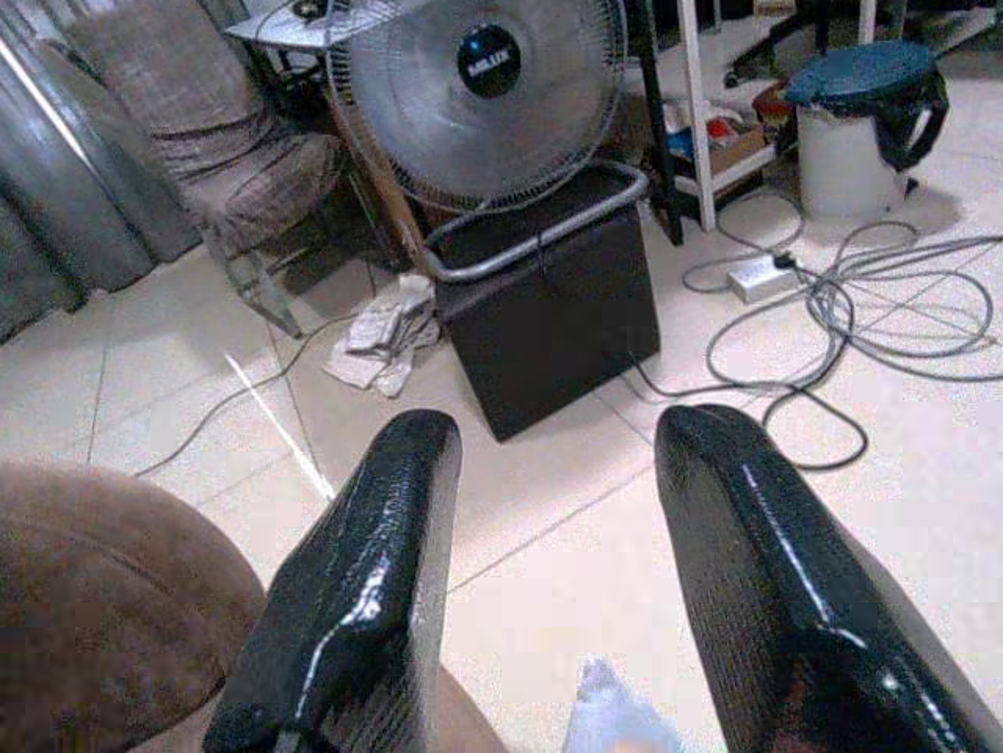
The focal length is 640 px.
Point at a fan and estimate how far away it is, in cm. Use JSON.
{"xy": [478, 101], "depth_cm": 92.7}
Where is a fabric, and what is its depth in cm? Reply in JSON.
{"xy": [130, 604], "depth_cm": 49.5}
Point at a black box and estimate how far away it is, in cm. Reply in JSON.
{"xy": [549, 328], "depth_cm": 106.9}
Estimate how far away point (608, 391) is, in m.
1.177
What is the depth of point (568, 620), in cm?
88.3
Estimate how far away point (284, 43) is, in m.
1.206
